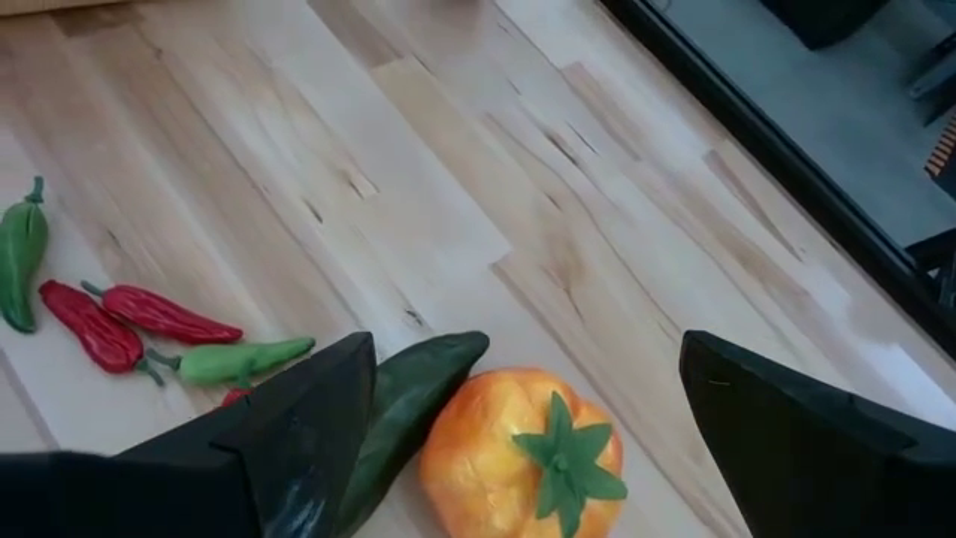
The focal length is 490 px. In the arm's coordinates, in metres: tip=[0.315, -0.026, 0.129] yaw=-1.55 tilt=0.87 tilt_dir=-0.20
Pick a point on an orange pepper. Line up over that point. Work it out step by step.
Orange pepper: at (516, 455)
Going straight down, the gripper lands at: (458, 424)
Gap right in the image ≈ 0.019 m
Gap up in the image ≈ -0.011 m
Image right, in the arm's axes = (cos(yaw), sin(yaw)) = (cos(-1.55), sin(-1.55)) = (0.021, -1.000)
Image up, in the arm's axes = (-sin(yaw), cos(yaw)) = (1.000, 0.021)
Move = gap right × image right + gap up × image up = 0.019 × (0.021, -1.000) + (-0.011) × (1.000, 0.021) = (-0.011, -0.019) m
New position = tip + move = (0.315, -0.026) + (-0.011, -0.019) = (0.304, -0.045) m
Length of the move = √((-0.011)² + (-0.019)²) = 0.022 m
Lined up already (within 0.02 m)? 0.022 ≥ 0.02, so no
